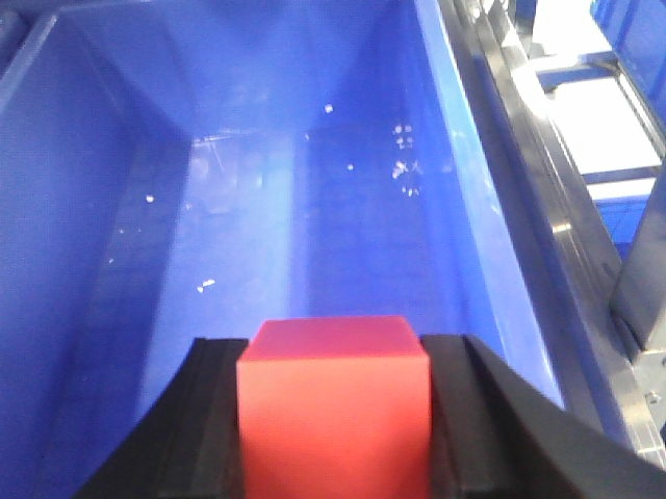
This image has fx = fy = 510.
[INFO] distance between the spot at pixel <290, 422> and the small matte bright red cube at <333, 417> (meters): 0.008
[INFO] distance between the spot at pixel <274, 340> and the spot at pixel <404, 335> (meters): 0.027
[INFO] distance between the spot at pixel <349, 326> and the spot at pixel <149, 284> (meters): 0.404
